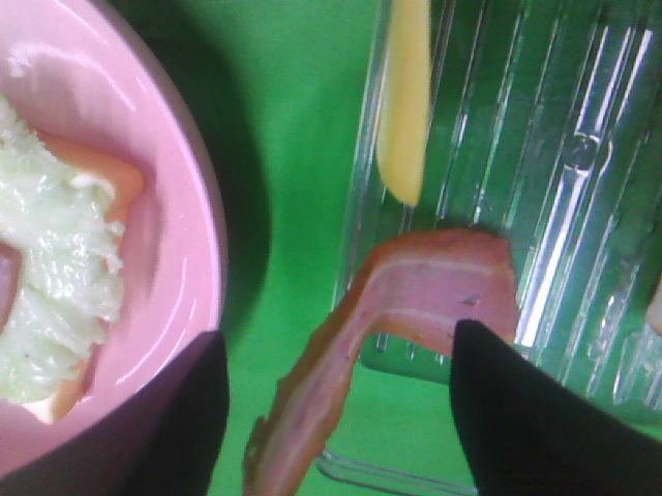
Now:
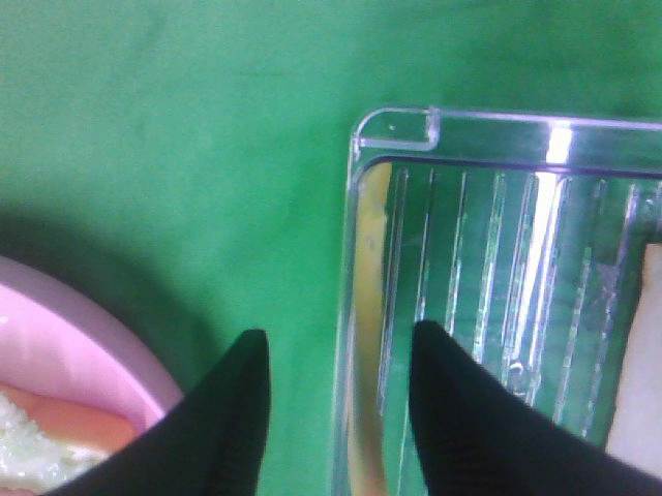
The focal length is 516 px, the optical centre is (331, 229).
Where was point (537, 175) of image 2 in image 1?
out of view
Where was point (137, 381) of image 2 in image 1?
[142, 71]
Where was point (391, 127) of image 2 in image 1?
out of view
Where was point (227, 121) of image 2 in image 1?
out of view
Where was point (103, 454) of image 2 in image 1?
[107, 184]
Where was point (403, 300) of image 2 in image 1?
[457, 38]
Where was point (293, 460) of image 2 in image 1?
[313, 234]
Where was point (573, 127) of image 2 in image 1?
out of view
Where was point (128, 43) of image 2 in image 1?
out of view
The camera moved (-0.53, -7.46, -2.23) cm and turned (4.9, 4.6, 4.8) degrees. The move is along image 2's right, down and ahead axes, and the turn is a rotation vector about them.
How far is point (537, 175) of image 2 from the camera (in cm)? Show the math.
Match in image 1: out of view, so can't triangulate
Depth ≈ 17.9 cm
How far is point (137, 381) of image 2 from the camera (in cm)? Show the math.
Match in image 1: (142, 71)
Lens distortion: small
Corrected for the turn = (142, 71) rotated by (-4.9, -4.6, -4.8) degrees = (87, 132)
Disparity in y = 132 - 381 = -249 px
Pixels from centre = 132 - 229 = -97 px
Depth = (focal length * move down - pixels from centre * move ahead) / disparity = (516 * (-7.46) - (-97) * (-2.23)) / (-249) = (-3849.36 - 216.31) / (-249) = -4065.67 / (-249) = 16.3 cm
